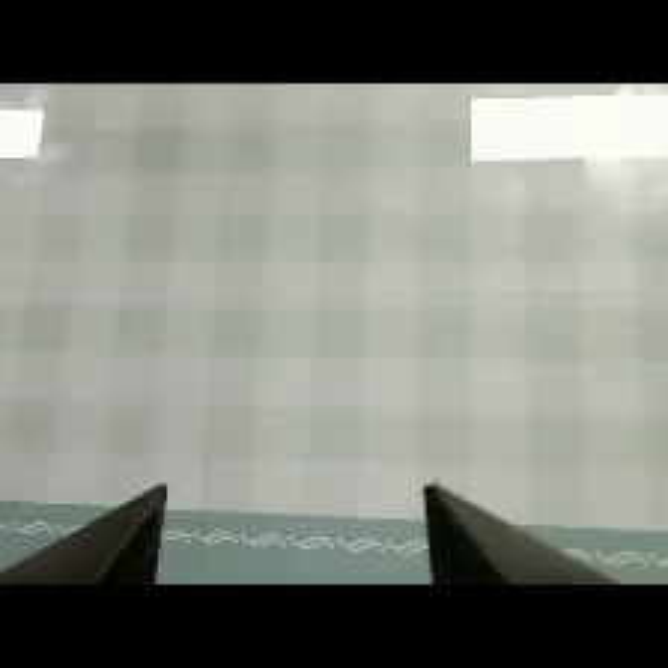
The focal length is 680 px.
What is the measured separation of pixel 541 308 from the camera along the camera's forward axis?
1.686 ft

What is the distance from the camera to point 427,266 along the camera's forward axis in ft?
1.746

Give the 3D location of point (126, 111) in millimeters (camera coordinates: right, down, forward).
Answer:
(-141, -224, 591)

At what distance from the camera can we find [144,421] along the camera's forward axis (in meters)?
0.529

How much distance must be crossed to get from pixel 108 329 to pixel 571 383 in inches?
14.06

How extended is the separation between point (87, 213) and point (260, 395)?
21.8 cm

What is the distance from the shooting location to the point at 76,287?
0.562 metres

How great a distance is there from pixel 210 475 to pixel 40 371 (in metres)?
0.165

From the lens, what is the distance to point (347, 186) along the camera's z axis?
1.817ft

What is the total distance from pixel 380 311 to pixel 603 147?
0.218 m

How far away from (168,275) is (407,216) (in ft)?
0.648

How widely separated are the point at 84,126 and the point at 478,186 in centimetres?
33.7

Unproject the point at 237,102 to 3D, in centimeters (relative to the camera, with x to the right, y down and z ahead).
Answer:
(-4.5, -22.8, 58.0)

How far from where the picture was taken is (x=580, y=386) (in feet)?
1.630

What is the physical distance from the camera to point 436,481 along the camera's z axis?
49.3 centimetres

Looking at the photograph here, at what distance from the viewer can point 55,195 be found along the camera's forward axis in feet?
1.912

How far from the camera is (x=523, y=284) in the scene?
52.0cm

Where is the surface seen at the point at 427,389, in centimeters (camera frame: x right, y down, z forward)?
(10.3, 1.4, 51.1)
